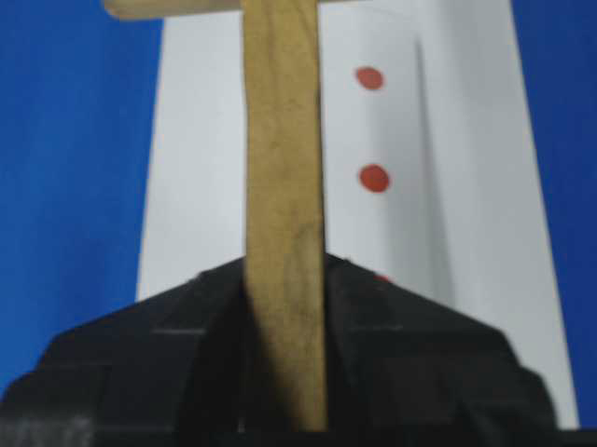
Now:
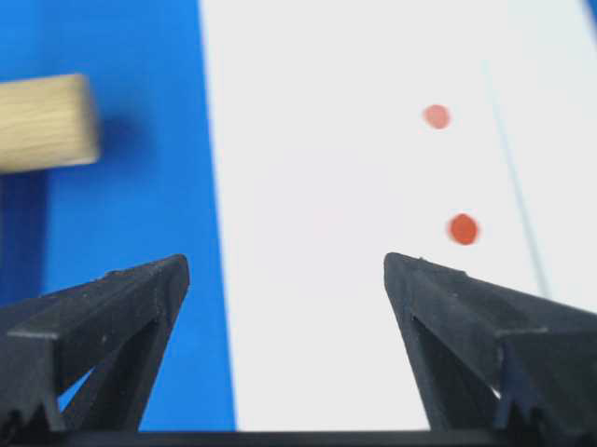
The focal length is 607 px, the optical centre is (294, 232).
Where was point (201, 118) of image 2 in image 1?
[153, 29]
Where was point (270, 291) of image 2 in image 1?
[188, 197]
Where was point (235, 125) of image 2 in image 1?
[184, 42]
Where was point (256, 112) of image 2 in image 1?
[206, 35]
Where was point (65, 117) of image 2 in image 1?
out of view
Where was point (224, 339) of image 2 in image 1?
[134, 231]
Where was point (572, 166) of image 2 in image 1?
[477, 148]
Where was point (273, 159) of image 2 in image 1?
[214, 81]
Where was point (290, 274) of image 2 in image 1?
[209, 185]
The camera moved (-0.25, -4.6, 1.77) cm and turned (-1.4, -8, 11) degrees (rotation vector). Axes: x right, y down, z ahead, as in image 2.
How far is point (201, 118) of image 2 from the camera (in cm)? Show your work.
Same point in image 1: (153, 29)
Lens distortion: small
Without the rotation = (153, 29) rotated by (1.4, 8, -11) degrees = (202, 40)
Shift in y = 40 - 118 = -78 px
Pixels from centre = 40 - 232 = -192 px
Depth = (focal length * move down - pixels from centre * move ahead) / shift = (607 * (-4.6) - (-192) * 1.77) / (-78) = (-2792.2 - (-339.84)) / (-78) = -2452.36 / (-78) = 31.4 cm
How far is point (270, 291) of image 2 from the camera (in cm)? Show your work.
Same point in image 1: (188, 197)
Lens distortion: small
Without the rotation = (188, 197) rotated by (1.4, 8, -11) degrees = (267, 195)
Shift in y = 195 - 291 = -96 px
Pixels from centre = 195 - 232 = -37 px
Depth = (focal length * move down - pixels from centre * move ahead) / shift = (607 * (-4.6) - (-37) * 1.77) / (-96) = (-2792.2 - (-65.49)) / (-96) = -2726.71 / (-96) = 28.4 cm
